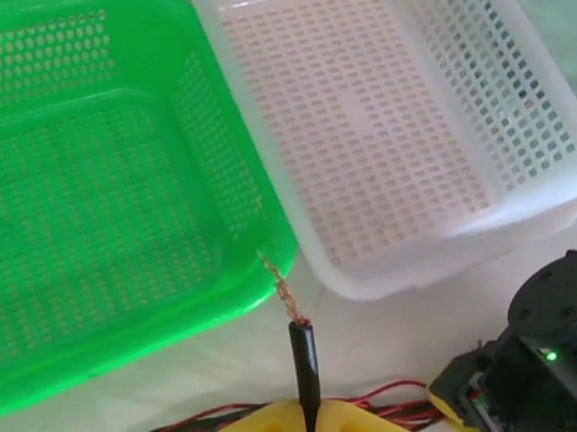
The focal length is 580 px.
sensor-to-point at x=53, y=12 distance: 16.2 inches
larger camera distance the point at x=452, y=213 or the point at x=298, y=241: the point at x=452, y=213
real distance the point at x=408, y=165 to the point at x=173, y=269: 9.0 inches
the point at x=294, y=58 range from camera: 21.4 inches
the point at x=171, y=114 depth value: 19.3 inches
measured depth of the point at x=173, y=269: 17.8 inches
